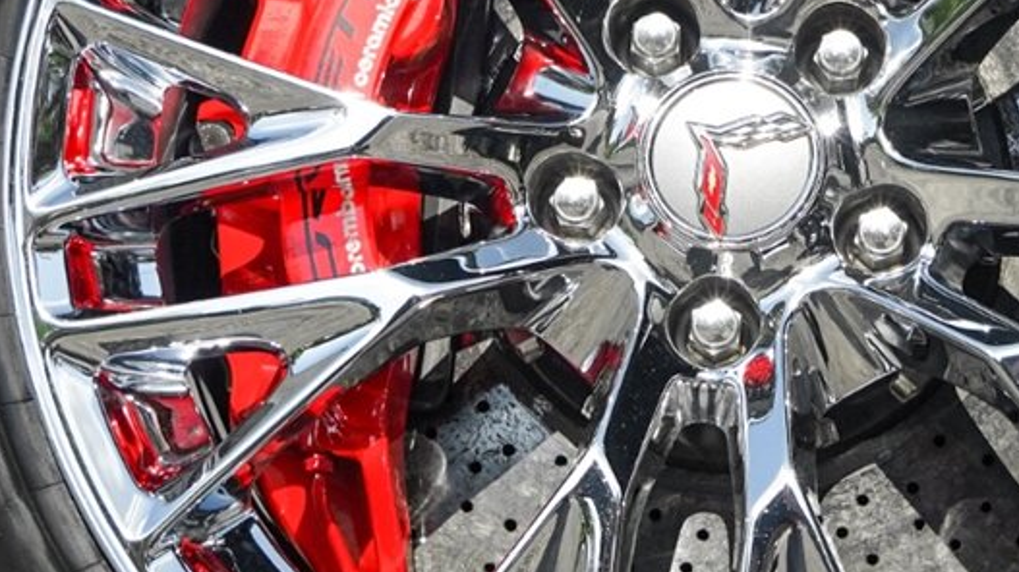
Prompt: What's the range from the camera to the wheel center cap? No need to be exact. Tell me briefly.
Response: Close to 1.3 m.

Prompt: How far is the red brake caliper near (310, 223) away from the drilled brake rotor near (929, 433)? No need to be exact. Tell me briefly.
Response: I'd say 0.3 m.

Prompt: distance from the wheel center cap near (731, 159) to the point at (308, 47)? No need to be exact. Tell me briefly.
Response: About 0.2 m.

Prompt: How much distance separates the camera from the drilled brake rotor? No need to be exact. Tell me briefly.
Response: 1.4 m or so.

Prompt: So is the red brake caliper near (310, 223) further from the camera than 2 m, would you say? True or false?
Response: False.

Prompt: the depth at the point at (308, 47)? No need to be exact. Tell me briefly.
Response: About 1.4 m.

